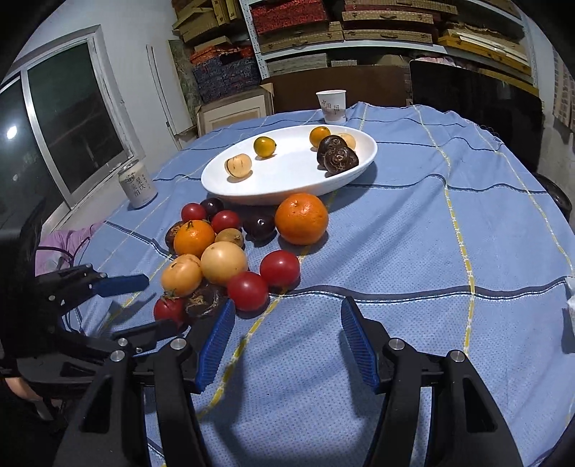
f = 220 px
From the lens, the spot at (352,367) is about 11.7 centimetres away.
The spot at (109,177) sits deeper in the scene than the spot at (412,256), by 83.7 centimetres.
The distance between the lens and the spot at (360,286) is 16.0 centimetres.
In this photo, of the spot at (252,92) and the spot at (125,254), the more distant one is the spot at (252,92).
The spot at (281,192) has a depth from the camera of 21.0 centimetres.
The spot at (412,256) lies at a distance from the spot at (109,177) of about 155.6 centimetres.
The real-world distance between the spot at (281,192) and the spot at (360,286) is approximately 11.4 centimetres.
